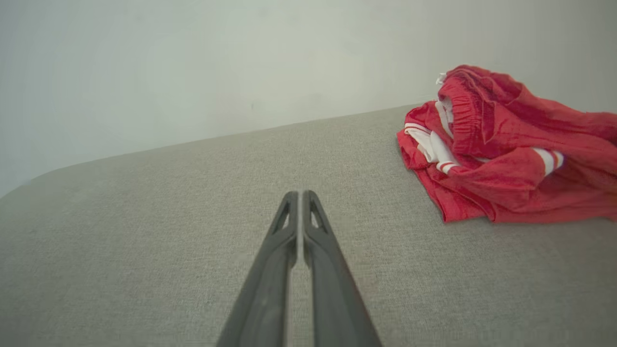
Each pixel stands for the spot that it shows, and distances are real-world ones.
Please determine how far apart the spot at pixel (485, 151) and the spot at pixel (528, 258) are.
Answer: 3 inches
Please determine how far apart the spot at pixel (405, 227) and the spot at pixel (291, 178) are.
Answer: 6 inches
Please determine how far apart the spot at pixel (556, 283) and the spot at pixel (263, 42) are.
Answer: 24 inches
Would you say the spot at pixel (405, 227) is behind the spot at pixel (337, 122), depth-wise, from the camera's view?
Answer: nope
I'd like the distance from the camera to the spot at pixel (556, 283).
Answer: 6 inches
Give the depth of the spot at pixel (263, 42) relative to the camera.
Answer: 21 inches
